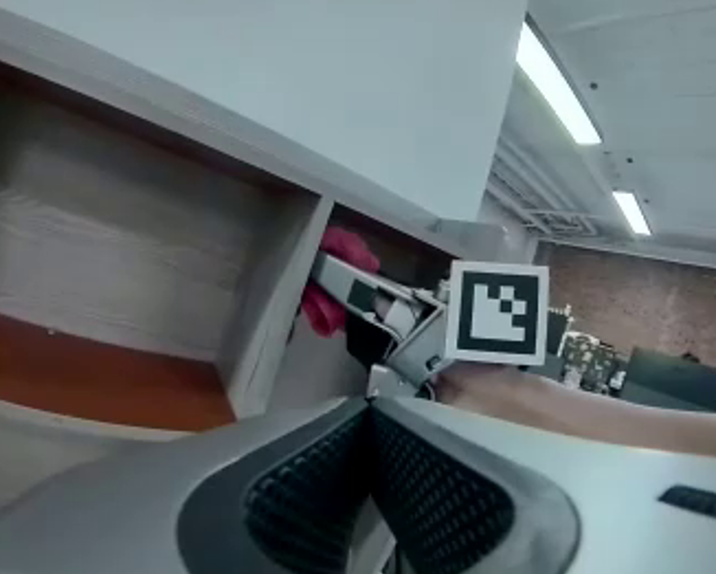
depth excess of pixel (598, 324) over pixel (218, 93) (cm): 399.4
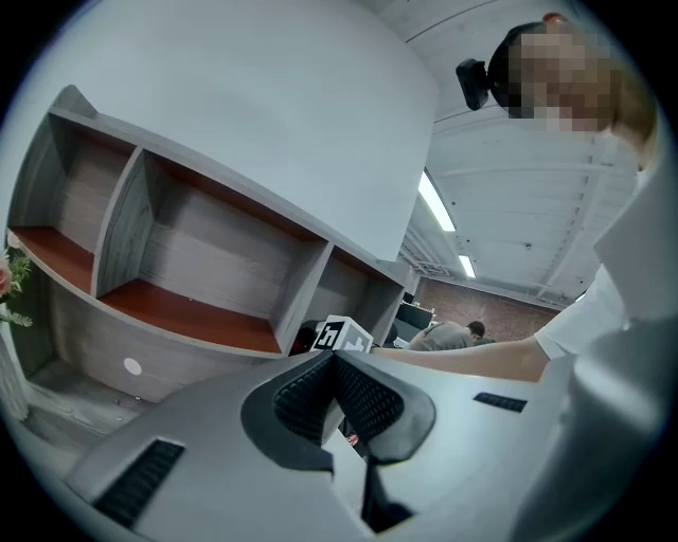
depth excess of pixel (423, 246) over pixel (447, 203) (cm): 163.0
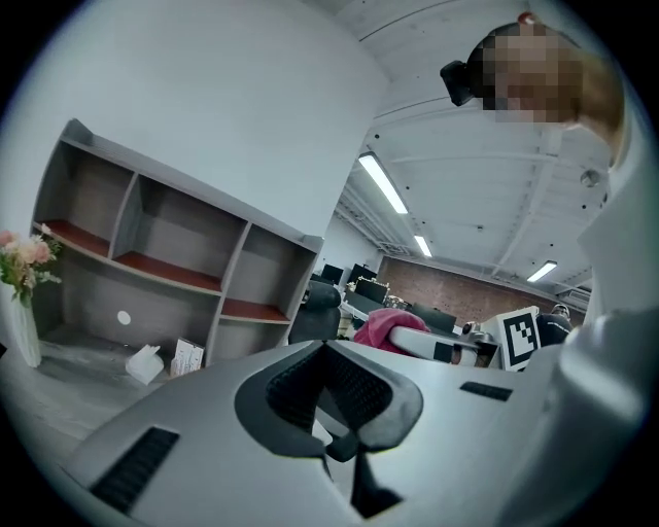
depth excess of pixel (333, 255) over pixel (367, 191) (cm): 168.3
